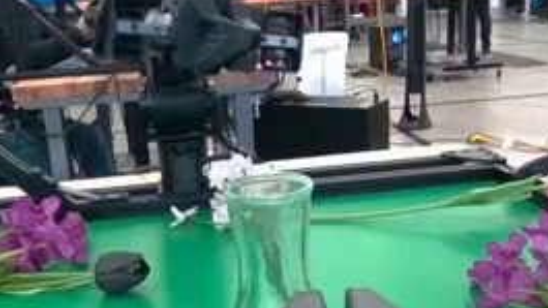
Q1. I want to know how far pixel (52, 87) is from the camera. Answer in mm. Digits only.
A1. 1853

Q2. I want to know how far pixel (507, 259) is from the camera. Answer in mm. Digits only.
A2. 512

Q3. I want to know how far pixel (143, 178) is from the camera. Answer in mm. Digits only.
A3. 821

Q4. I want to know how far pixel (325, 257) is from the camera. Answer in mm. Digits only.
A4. 604

